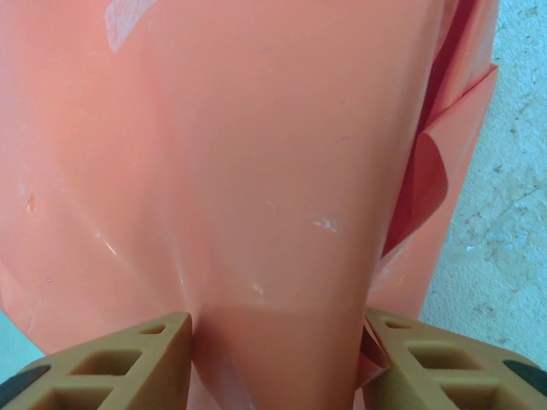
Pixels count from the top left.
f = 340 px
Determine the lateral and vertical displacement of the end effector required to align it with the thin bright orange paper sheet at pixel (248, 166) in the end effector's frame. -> 0.007 meters to the left, 0.045 meters up
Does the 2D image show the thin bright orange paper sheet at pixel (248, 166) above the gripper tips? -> yes
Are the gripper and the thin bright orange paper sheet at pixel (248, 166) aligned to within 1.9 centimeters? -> no
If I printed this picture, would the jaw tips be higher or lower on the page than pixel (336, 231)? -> lower
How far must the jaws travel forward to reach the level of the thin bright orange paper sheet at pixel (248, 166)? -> about 0.008 meters
